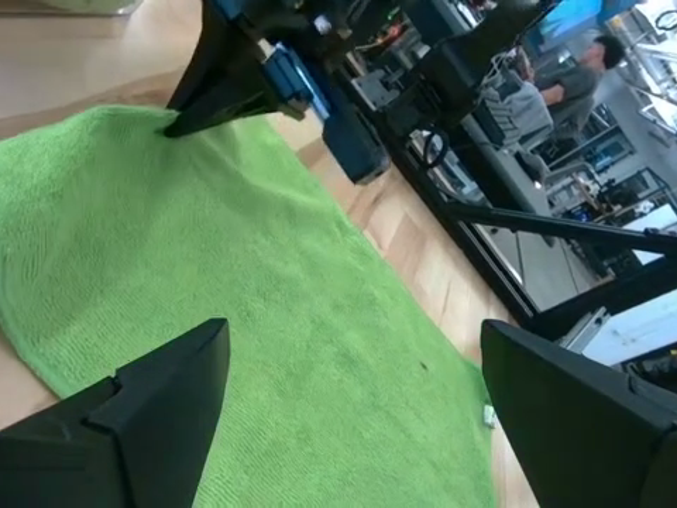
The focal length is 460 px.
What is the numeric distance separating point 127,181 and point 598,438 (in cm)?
22.6

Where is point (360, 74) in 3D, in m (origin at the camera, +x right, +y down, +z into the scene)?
(0.030, -0.253, 0.648)

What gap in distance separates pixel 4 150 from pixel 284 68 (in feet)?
0.41

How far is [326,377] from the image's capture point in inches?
11.43

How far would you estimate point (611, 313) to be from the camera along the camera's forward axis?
2.070 feet

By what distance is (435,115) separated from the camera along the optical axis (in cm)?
60.3

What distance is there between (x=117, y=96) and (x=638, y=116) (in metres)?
5.02

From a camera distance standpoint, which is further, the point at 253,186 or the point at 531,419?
the point at 253,186

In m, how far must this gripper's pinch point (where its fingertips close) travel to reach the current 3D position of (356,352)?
0.23

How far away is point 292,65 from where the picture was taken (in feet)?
0.71

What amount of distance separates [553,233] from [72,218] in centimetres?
57.3

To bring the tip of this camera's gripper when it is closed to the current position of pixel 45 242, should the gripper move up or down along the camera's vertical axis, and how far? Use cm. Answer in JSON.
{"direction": "up", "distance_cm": 2.5}

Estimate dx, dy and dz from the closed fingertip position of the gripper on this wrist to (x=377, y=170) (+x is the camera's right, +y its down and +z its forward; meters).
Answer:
(0.014, -0.059, 0.105)

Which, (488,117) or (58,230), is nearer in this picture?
(58,230)

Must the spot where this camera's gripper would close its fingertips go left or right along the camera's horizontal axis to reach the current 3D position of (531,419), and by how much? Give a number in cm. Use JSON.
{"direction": "right", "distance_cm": 3.2}

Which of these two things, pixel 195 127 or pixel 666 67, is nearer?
pixel 195 127

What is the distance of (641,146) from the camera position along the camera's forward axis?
4.26 metres

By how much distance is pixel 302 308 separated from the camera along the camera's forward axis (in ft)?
1.01

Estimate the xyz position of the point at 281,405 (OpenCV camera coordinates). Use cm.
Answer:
(-3.2, 8.4, 25.0)

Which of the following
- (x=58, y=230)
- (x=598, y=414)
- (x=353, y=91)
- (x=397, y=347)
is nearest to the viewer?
(x=598, y=414)

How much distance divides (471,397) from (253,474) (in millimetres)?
279

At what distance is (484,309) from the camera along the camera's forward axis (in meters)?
0.59

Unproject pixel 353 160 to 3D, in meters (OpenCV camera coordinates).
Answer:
(0.006, -0.043, 0.210)

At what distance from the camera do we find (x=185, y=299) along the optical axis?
0.773 feet

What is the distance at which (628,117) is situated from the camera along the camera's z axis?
14.070 ft

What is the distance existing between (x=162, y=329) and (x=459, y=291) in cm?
40.9

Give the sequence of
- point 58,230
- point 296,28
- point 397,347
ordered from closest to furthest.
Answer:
point 58,230 < point 296,28 < point 397,347
